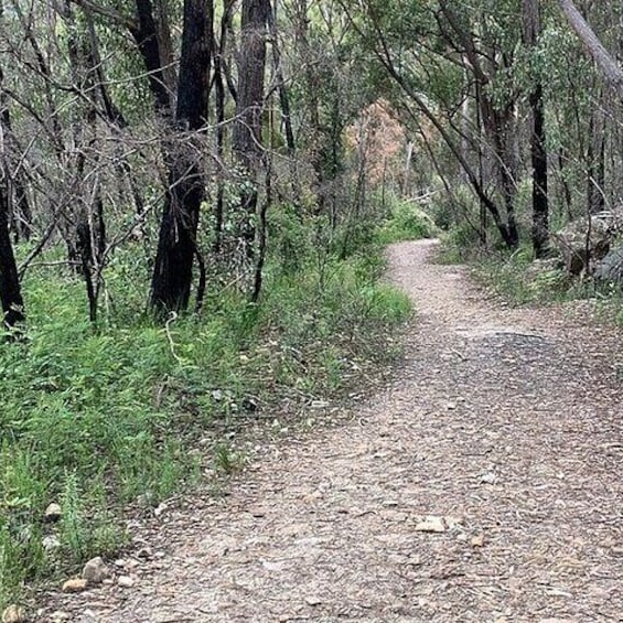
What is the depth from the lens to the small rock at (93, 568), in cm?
339.3
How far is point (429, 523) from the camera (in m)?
3.920
